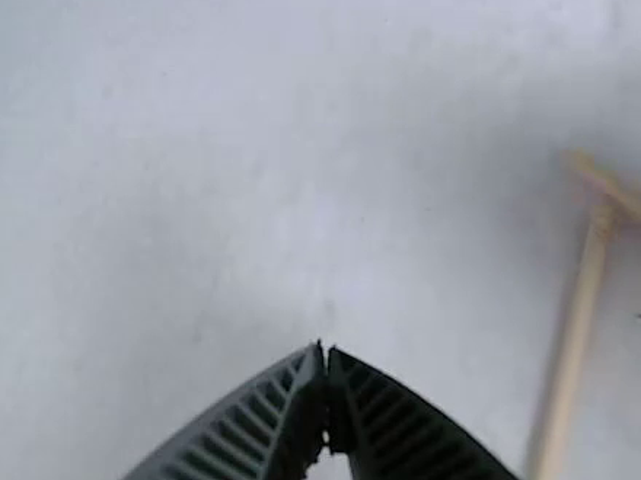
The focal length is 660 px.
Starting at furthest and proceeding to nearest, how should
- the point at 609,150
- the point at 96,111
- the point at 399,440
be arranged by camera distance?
the point at 96,111 > the point at 609,150 > the point at 399,440

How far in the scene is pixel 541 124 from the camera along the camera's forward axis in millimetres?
175

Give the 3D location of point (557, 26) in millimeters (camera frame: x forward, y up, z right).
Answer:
(184, 60, 67)

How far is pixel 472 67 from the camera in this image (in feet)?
0.611

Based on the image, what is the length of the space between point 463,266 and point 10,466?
0.430 feet

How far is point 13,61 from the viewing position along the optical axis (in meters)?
0.231

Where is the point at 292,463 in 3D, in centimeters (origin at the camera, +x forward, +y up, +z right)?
(10.2, -3.4, -0.4)

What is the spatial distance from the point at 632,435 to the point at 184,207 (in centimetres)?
13.0

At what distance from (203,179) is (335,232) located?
45 mm

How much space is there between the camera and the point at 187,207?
19.4 centimetres

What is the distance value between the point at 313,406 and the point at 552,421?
6.4 centimetres

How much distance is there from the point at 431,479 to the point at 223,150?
0.423 feet

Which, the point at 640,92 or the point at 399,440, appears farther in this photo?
the point at 640,92

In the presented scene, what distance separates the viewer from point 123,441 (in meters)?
0.175

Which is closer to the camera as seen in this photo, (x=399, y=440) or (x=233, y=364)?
(x=399, y=440)

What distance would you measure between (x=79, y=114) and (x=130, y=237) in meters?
0.050

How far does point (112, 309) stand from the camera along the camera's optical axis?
18.9 cm

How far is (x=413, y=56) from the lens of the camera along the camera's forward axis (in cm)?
19.2

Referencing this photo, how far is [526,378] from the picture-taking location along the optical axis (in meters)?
0.154

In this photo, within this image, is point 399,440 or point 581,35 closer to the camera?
point 399,440

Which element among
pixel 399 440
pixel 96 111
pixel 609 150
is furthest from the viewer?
pixel 96 111

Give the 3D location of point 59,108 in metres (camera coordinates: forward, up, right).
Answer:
(0.218, 0.043, -0.085)

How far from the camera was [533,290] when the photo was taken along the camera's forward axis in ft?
0.526
